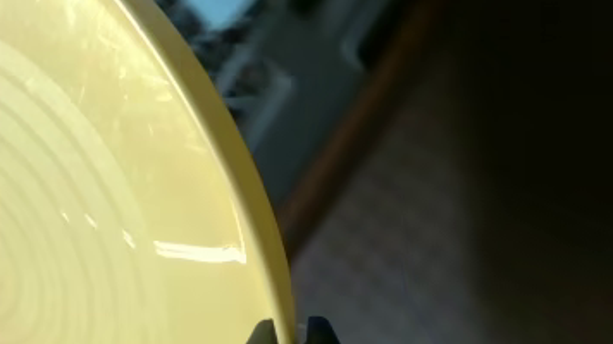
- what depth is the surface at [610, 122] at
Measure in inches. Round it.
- around 12 inches
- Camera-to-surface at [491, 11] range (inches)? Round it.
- around 14 inches
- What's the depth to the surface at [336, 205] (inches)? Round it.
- around 15 inches
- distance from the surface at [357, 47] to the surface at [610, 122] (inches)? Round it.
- around 6 inches
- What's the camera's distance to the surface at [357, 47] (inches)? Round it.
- around 15 inches
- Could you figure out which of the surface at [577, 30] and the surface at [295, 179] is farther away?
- the surface at [295, 179]
